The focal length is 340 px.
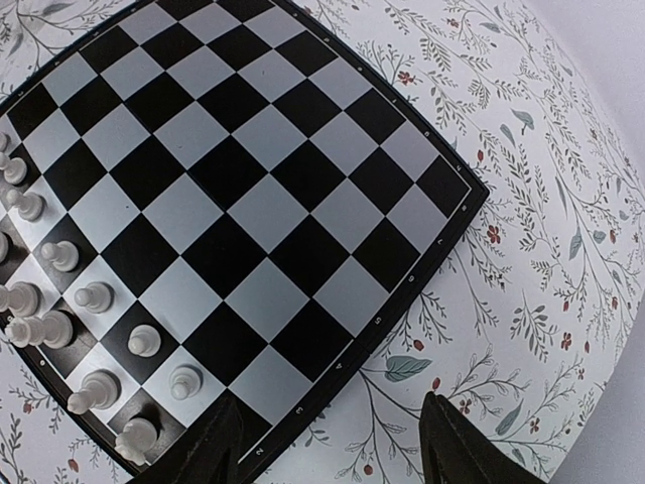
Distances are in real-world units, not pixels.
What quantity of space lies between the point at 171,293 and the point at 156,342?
25 mm

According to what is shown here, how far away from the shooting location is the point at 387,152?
205 mm

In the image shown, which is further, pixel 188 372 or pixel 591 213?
pixel 591 213

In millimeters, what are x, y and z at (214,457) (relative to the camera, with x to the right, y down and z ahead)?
(-28, 56, 73)

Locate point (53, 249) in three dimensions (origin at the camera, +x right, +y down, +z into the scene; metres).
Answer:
(-0.129, 0.005, 0.128)

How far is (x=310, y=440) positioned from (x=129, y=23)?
292 millimetres

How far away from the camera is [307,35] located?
20.8 cm

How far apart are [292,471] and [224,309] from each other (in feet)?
0.351

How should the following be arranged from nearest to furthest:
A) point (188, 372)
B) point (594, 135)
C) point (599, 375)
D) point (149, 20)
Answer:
point (188, 372)
point (149, 20)
point (599, 375)
point (594, 135)

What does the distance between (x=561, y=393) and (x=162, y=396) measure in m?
0.309

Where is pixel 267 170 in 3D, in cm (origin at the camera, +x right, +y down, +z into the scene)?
(-3.1, -3.7, 18.3)

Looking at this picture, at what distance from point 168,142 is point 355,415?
19.0cm

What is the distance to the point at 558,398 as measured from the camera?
23.1 cm

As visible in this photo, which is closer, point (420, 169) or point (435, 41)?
point (420, 169)

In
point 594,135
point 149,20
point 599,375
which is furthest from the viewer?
point 594,135

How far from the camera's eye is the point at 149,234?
160mm

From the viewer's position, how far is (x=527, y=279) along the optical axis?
0.786 ft

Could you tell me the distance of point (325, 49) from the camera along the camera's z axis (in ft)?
0.685

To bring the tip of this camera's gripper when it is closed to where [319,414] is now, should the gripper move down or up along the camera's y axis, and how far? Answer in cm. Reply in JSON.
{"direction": "down", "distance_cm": 4.9}

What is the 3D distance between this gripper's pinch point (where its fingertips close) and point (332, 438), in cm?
10.9

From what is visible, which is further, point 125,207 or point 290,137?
point 290,137

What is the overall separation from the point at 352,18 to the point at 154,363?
0.282 m

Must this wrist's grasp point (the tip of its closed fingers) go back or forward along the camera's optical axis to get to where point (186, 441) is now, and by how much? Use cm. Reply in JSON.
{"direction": "back", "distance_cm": 2.6}

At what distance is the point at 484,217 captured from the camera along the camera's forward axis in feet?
0.779

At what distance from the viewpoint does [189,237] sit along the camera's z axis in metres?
0.165

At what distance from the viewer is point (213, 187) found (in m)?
0.173

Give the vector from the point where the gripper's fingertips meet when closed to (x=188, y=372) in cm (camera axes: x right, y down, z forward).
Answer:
(-6.7, 1.2, 5.6)
